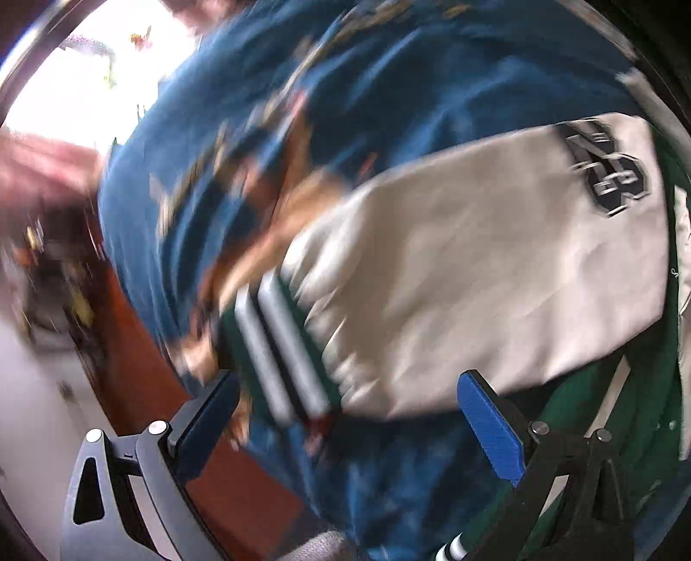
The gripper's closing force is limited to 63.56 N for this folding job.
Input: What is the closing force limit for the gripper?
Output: 63.56 N
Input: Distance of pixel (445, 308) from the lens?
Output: Approximately 124 millimetres
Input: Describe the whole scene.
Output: A green jacket with a cream sleeve and a striped cuff is spread out on a blue patterned cover. Two dark gripper fingers reach in from the bottom, one with a bright blue pad showing. A reddish-brown floor and blurry clutter are visible on the left.
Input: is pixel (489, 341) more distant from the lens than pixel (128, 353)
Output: No
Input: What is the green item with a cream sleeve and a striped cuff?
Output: A varsity-style jacket
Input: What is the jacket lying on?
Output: The jacket is lying on a blue patterned bedspread.
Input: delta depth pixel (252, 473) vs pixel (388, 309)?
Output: Approximately 661 millimetres
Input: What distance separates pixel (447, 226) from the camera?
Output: Approximately 122 millimetres
